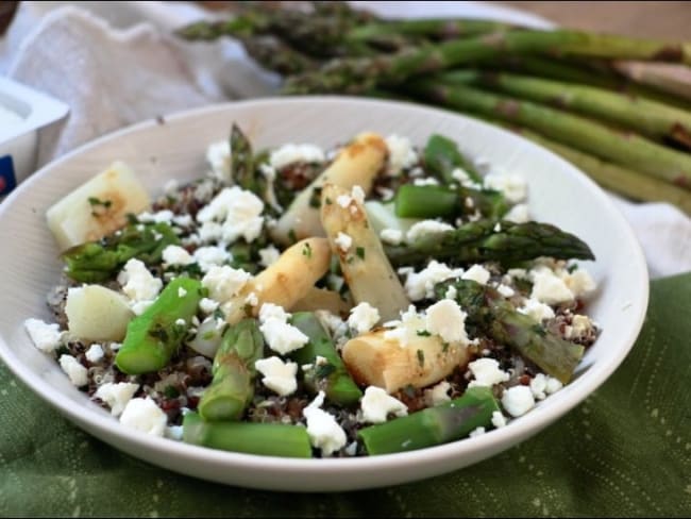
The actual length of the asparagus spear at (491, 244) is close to 6 centimeters.
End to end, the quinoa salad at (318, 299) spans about 17 centimeters.
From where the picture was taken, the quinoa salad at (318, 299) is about 43 centimeters away.
